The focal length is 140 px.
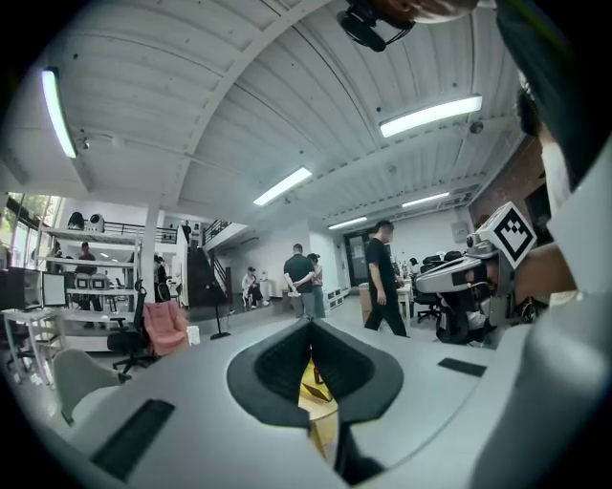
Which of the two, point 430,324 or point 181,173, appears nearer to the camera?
point 181,173

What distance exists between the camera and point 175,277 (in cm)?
411.2

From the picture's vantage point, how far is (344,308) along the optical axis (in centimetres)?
404.6

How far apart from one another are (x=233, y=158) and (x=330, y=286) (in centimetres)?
424.4

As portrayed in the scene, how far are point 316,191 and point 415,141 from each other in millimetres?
1906

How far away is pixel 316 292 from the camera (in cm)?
270.0

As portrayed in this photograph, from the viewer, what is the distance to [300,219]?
14.604 ft

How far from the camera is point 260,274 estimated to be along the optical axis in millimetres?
5464

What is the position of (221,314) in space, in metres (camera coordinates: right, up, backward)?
(-2.159, -1.703, -3.072)

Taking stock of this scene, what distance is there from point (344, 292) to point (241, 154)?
5.368 metres

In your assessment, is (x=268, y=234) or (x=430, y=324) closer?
(x=430, y=324)

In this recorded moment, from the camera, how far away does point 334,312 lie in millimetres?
3750

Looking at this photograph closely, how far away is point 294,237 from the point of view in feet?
14.989

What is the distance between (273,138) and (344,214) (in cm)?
328.8

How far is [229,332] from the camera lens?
257.8cm

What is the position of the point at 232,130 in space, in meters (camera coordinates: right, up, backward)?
(-0.922, 1.409, -1.366)

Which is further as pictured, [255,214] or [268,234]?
[268,234]
